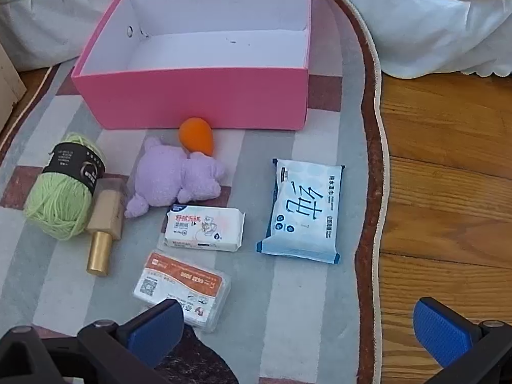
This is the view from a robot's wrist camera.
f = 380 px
Input: The orange teardrop-shaped sponge — how wide is it in reality?
Output: 0.038 metres
Input: which is nearer, the orange teardrop-shaped sponge or the orange label
Output: the orange label
Input: which is deeper the lilac plush toy or the pink rectangular storage box
Output: the pink rectangular storage box
Input: How distant is the orange label located at (196, 278) from the orange teardrop-shaped sponge located at (193, 131)?
Output: 0.160 metres
Input: Measure how far the lilac plush toy located at (165, 178) and the pink rectangular storage box located at (216, 49) are from each other.
Output: 0.222 metres
